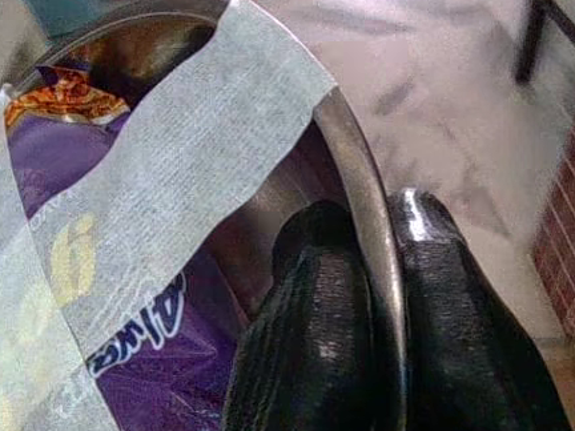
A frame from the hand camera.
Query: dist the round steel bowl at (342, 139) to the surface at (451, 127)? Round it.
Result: 44 inches or so.
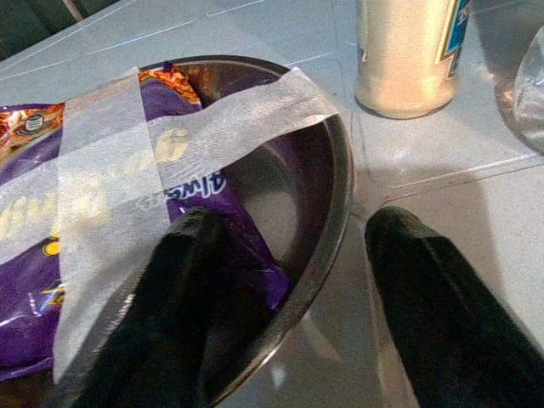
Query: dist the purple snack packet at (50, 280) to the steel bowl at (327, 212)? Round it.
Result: 3 inches or so.
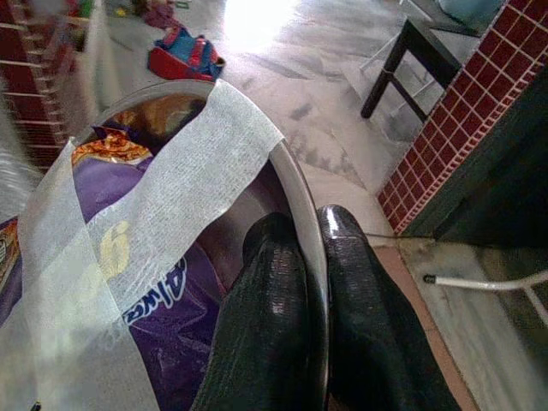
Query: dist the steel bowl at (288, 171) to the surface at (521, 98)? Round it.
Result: 34 inches or so.
